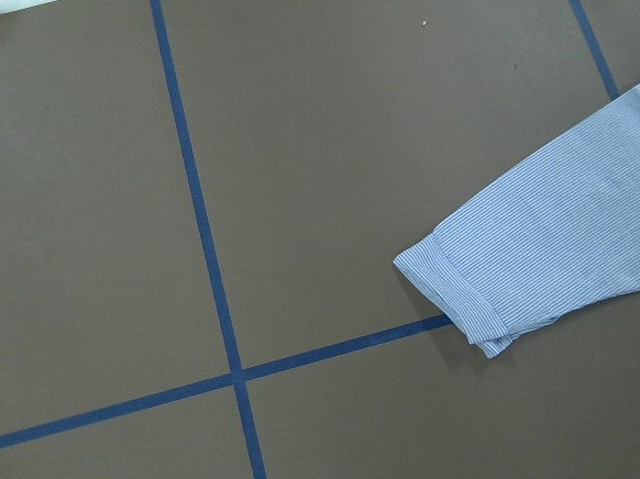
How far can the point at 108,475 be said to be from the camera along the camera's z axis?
0.419 m

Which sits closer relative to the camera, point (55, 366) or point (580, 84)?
point (55, 366)

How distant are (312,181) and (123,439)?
27.0 cm

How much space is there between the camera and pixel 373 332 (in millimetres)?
436

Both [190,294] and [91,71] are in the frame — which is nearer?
[190,294]

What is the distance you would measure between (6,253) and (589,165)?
20.85 inches

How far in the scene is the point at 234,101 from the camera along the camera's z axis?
0.483m

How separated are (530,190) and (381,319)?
0.178 m

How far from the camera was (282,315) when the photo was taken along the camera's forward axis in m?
0.441

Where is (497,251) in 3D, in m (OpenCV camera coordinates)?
(0.155, 0.010, 0.442)

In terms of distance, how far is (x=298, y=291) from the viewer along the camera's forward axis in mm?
445

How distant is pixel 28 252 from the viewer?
459 millimetres

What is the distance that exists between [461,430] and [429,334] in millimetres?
81

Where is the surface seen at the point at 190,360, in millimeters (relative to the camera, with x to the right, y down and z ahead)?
(-109, 103, 436)

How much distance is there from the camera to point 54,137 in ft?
1.578

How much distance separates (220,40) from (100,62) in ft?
0.382

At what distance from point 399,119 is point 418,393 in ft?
0.809

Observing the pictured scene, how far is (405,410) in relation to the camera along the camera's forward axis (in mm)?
423

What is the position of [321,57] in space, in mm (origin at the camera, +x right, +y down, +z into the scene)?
(2, -175, 490)

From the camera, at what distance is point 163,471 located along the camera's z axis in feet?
1.373

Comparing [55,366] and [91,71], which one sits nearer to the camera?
[55,366]
